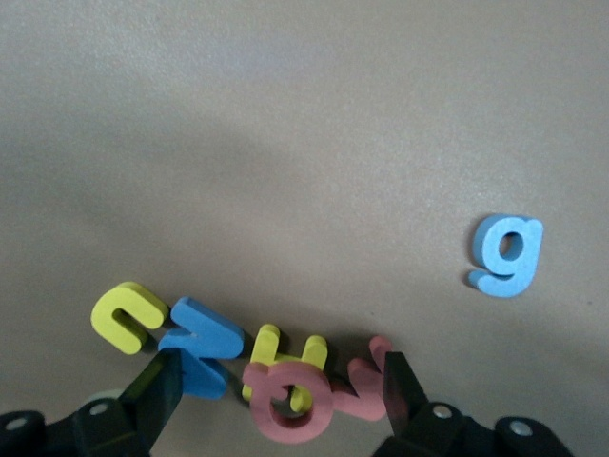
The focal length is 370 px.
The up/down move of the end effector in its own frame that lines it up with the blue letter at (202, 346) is 19 millimeters up.
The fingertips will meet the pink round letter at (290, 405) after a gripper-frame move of 3 millimeters right, 8 millimeters down and 12 millimeters back.
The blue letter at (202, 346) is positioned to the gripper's left.
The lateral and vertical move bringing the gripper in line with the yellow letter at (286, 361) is 2 millimeters right and 13 millimeters up.
